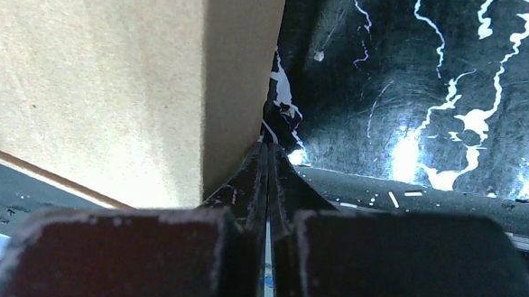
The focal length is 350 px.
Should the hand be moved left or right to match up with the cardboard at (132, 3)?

left

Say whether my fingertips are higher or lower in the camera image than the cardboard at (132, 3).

lower

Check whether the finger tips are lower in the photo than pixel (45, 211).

no

